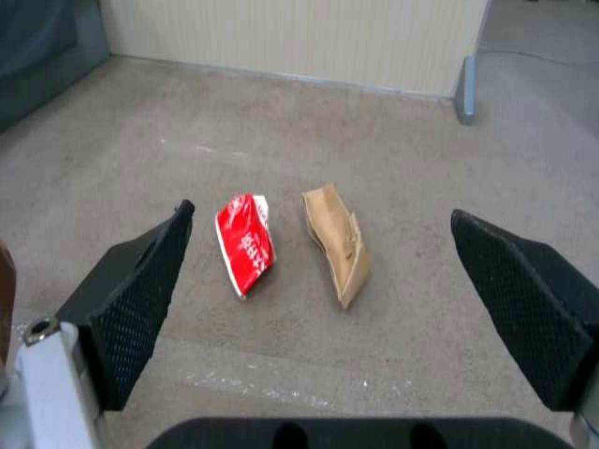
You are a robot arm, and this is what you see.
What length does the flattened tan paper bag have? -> Approx. 186 mm.
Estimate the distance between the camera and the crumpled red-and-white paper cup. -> Approx. 515 mm.
